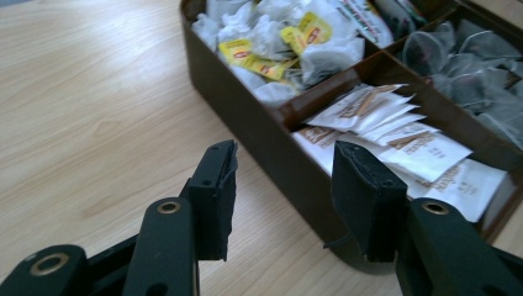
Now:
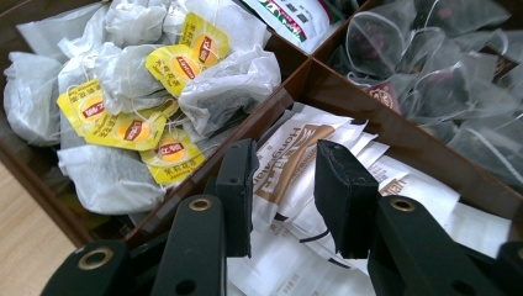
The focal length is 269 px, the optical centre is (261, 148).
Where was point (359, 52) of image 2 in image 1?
[413, 56]
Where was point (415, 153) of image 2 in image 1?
[444, 121]
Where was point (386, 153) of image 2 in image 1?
[422, 120]
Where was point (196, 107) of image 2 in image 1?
[309, 62]
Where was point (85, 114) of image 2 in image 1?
[235, 55]
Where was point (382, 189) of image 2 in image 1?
[420, 134]
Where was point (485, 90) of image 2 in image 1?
[498, 92]
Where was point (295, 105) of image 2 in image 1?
[362, 85]
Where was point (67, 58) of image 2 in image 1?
[223, 25]
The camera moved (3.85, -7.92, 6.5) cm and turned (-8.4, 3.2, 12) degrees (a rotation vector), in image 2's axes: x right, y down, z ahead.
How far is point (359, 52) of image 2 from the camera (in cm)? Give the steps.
Match in image 1: (413, 56)
Lens distortion: small
Corrected for the turn = (413, 56) rotated by (8.4, -3.2, -12) degrees = (377, -17)
Shift in y = -17 − 52 = -69 px
Pixels from centre = -17 − 148 = -165 px
Depth = (focal length × move down − pixels from centre × move ahead) / shift = (269 × (-7.92) − (-165) × 6.5) / (-69) = (-2130.48 − (-1072.5)) / (-69) = -1057.98 / (-69) = 15.3 cm
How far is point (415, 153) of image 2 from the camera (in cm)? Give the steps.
Match in image 1: (444, 121)
Lens distortion: small
Corrected for the turn = (444, 121) rotated by (8.4, -3.2, -12) degrees = (415, 46)
Shift in y = 46 − 153 = -107 px
Pixels from centre = 46 − 148 = -102 px
Depth = (focal length × move down − pixels from centre × move ahead) / shift = (269 × (-7.92) − (-102) × 6.5) / (-107) = (-2130.48 − (-663)) / (-107) = -1467.48 / (-107) = 13.7 cm
